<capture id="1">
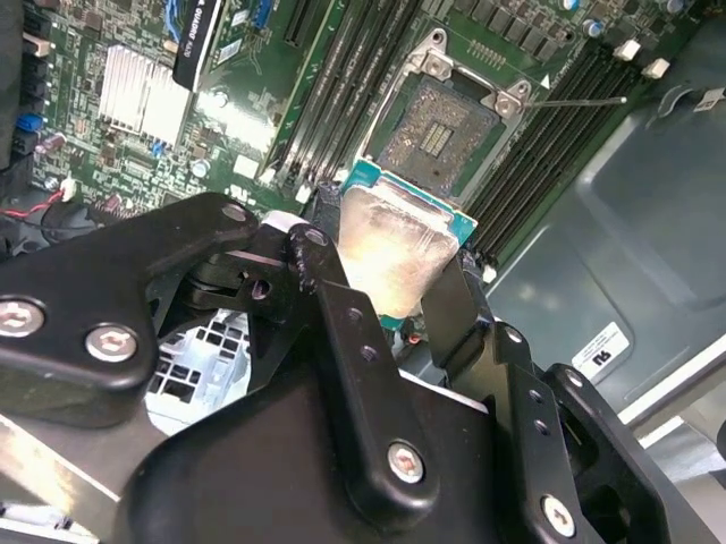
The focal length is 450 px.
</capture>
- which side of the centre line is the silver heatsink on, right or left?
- left
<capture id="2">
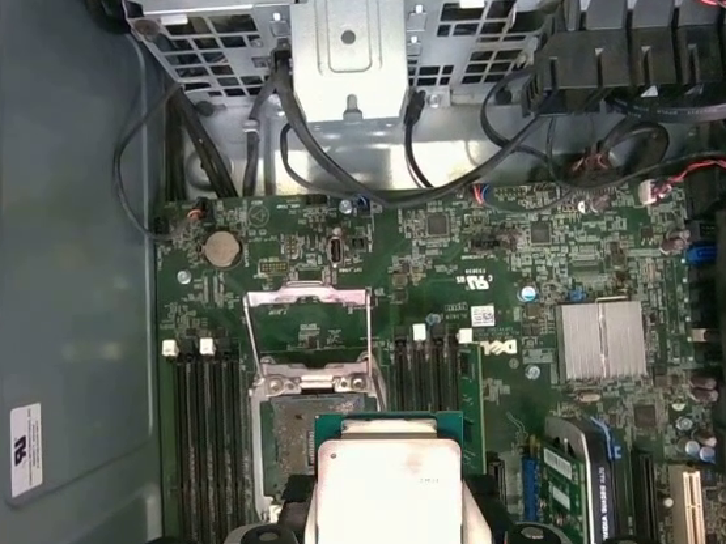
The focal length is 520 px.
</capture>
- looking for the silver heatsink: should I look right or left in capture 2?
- right
